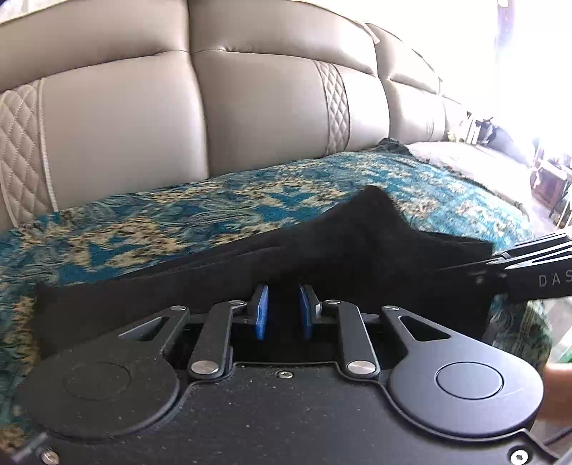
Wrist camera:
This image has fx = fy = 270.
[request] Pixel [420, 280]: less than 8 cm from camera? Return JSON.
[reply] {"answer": false}
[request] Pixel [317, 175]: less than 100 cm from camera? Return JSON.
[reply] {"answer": true}
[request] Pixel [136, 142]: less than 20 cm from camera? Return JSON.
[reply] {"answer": false}
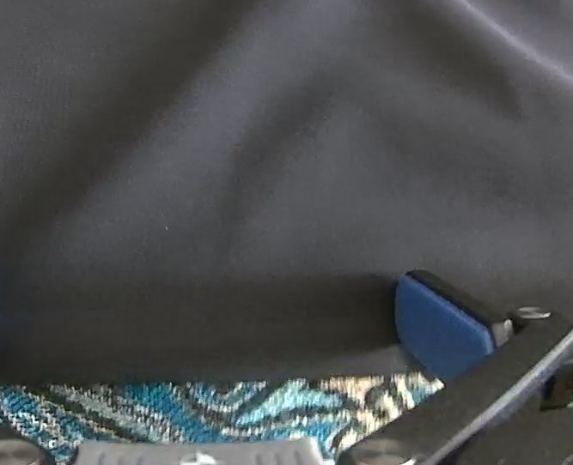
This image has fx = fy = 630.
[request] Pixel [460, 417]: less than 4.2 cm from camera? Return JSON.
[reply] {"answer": false}
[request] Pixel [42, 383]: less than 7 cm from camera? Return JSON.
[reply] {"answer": false}
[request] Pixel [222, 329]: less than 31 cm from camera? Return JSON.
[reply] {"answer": true}
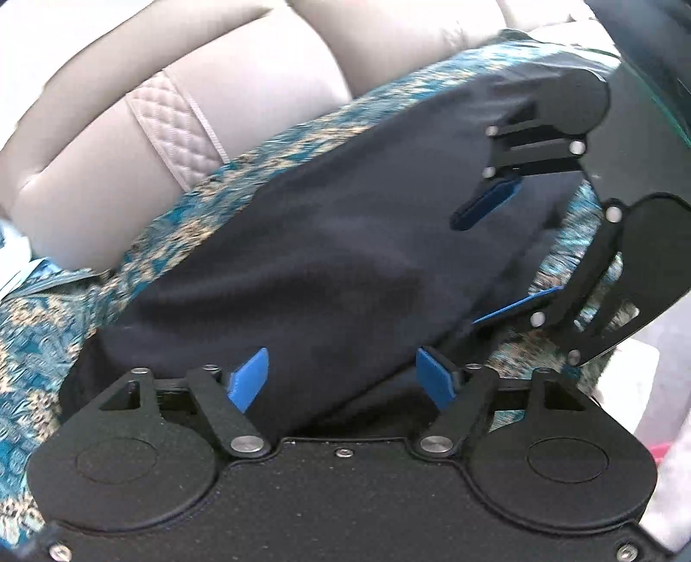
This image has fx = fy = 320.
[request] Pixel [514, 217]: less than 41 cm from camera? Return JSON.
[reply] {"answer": true}
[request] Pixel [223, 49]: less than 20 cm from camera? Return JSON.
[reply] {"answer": false}
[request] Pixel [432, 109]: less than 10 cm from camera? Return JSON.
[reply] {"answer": false}
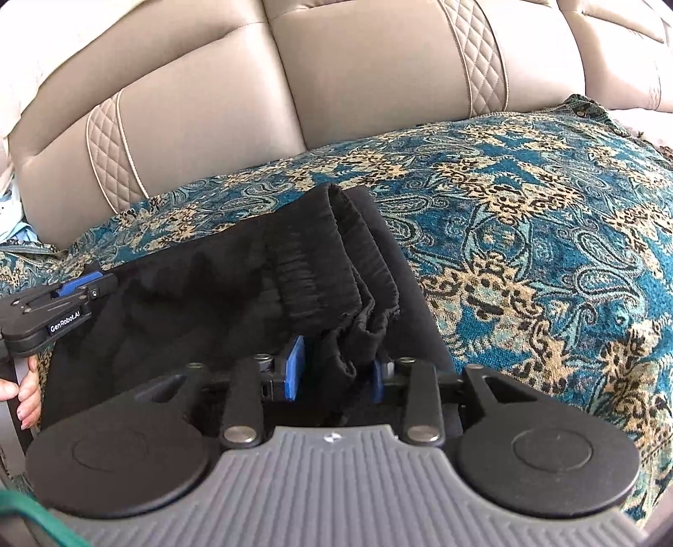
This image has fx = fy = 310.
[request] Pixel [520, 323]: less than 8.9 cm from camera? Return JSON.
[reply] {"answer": false}
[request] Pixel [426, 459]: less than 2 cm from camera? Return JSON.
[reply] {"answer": false}
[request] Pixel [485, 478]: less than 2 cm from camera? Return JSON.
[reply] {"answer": false}
